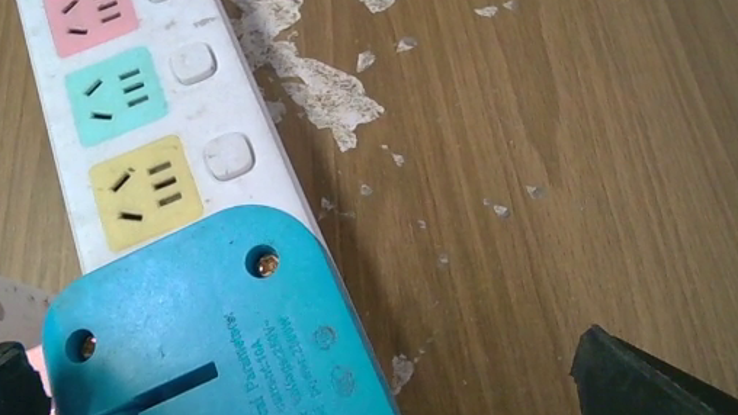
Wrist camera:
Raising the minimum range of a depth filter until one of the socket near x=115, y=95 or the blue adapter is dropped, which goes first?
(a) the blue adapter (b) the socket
a
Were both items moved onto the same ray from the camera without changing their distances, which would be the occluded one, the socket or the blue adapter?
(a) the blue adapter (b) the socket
b
